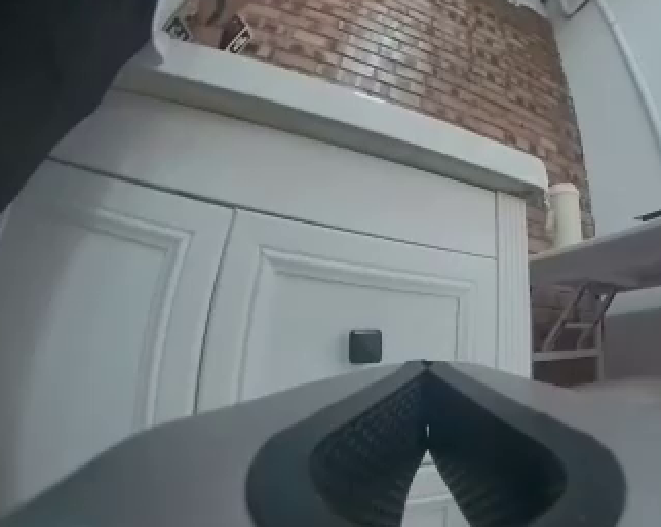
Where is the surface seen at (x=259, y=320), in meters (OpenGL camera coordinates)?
(-0.062, -0.050, -0.284)

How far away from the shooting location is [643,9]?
0.65m

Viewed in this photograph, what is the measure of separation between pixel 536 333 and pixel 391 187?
0.88 m

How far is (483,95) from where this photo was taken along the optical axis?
39.92 inches

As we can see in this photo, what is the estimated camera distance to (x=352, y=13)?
94.9cm

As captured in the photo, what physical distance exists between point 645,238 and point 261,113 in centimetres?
60.8

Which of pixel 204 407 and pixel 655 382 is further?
pixel 655 382

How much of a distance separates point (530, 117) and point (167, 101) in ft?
4.44

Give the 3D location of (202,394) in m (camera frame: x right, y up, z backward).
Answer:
(-0.111, -0.110, -0.264)

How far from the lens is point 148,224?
0.930 ft

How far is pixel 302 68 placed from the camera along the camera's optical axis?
0.87 meters

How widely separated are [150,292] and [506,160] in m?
0.40

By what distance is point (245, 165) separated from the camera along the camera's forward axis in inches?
12.06

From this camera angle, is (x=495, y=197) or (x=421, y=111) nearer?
(x=495, y=197)

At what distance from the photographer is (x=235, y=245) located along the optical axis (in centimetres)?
29.1

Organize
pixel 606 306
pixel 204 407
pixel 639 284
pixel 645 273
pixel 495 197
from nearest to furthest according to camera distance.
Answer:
1. pixel 204 407
2. pixel 495 197
3. pixel 645 273
4. pixel 639 284
5. pixel 606 306

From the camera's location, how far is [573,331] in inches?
30.45

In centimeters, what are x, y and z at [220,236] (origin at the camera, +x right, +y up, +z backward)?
(-10.0, 2.2, -29.1)

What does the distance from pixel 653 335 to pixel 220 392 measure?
1204 mm

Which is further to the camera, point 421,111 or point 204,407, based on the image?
point 421,111

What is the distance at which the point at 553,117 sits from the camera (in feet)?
3.56

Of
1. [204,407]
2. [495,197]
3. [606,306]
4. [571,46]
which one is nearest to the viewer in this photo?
[204,407]

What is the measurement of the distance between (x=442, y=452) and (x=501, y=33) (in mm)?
1787
